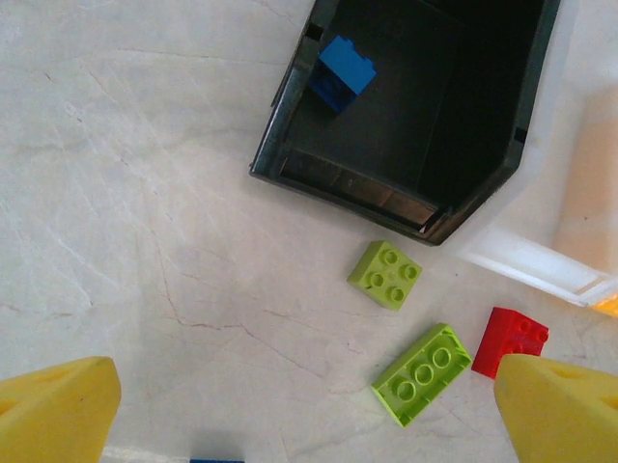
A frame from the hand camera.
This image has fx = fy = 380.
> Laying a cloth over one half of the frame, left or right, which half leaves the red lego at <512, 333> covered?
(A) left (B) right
(B)
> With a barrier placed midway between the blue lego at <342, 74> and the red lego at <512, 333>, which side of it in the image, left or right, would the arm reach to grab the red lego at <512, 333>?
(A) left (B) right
(B)
